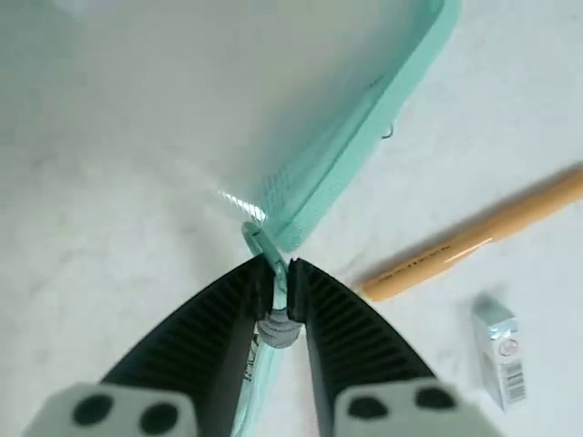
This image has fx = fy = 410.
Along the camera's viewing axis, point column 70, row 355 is 18.8 centimetres out.
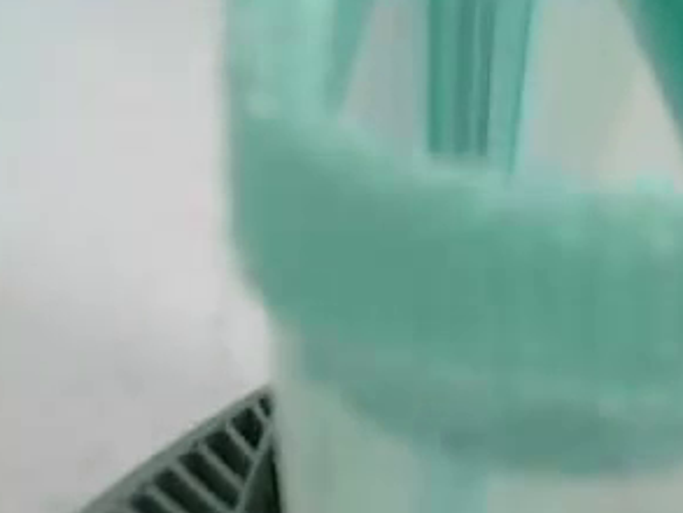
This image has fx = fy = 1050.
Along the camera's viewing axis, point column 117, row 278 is 32.7 centimetres out.
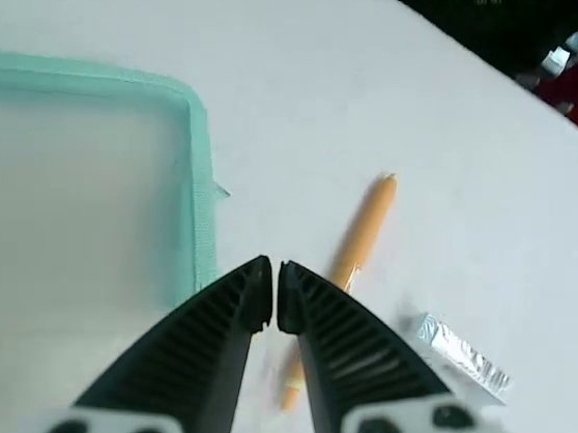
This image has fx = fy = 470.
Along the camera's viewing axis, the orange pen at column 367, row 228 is 32.3 centimetres out.
